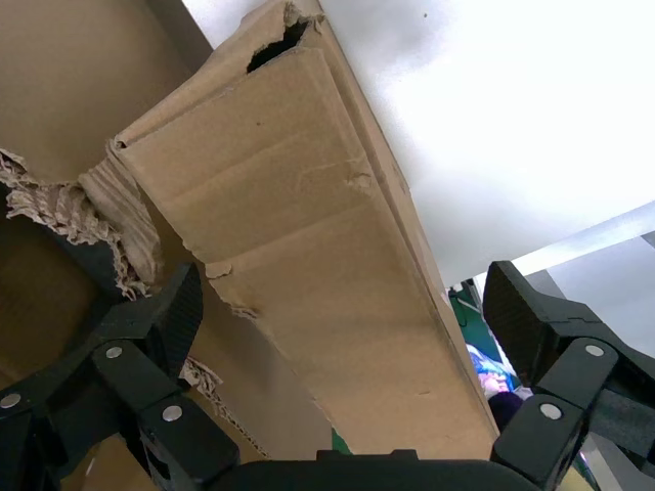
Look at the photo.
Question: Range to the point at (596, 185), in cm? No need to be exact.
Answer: 37 centimeters

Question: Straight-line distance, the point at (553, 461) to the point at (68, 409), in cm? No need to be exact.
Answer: 9 centimeters

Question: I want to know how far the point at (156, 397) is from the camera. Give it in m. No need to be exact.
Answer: 0.09 meters

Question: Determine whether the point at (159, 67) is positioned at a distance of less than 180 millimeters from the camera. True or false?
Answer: false

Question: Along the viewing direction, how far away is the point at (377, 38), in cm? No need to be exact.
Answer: 30 centimeters

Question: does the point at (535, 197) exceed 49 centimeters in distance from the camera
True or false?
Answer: false

